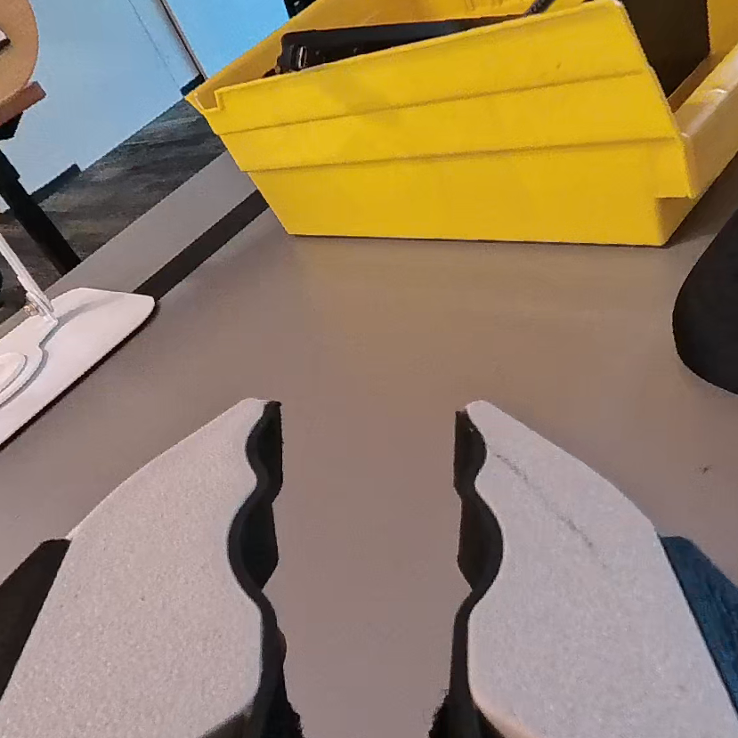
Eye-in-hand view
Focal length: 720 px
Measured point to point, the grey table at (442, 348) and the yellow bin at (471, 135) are 91 mm apart.
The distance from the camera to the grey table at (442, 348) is 322 mm.
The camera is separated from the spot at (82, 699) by 68 mm.
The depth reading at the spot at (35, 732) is 65 mm.
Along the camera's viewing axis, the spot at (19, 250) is 3886 mm out.
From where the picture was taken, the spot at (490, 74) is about 296 mm away.
